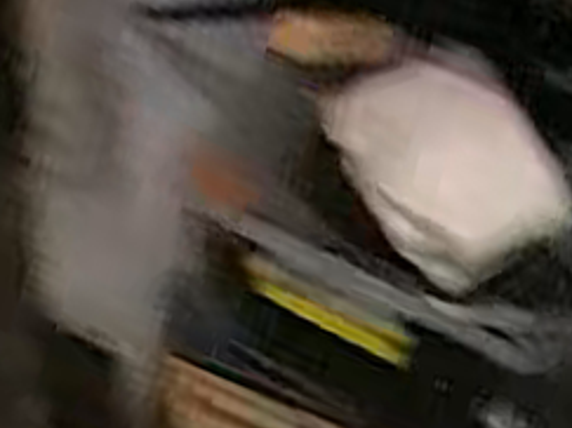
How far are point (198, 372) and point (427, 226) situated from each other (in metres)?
0.36

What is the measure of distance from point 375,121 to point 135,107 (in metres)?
0.21

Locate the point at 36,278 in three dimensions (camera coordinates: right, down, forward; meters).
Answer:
(-0.253, 0.066, 1.754)

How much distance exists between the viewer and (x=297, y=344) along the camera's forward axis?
1.59 metres

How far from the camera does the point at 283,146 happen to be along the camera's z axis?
146.8 cm

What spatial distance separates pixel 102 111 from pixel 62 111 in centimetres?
4.5

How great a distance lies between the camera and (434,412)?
1.57 metres

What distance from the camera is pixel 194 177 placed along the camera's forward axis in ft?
5.04

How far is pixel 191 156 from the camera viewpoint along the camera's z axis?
59.98 inches

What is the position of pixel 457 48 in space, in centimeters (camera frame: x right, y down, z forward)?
(14.9, -14.4, 147.2)

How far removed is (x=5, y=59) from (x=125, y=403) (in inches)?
16.24

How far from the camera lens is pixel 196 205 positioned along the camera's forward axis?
5.087ft

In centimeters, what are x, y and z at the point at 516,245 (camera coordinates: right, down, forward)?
(20.3, 2.8, 148.6)

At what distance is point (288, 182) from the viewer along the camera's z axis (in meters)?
1.48

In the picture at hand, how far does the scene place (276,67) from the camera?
1428 mm

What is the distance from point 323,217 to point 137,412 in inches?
16.50

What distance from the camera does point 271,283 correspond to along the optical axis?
4.909ft
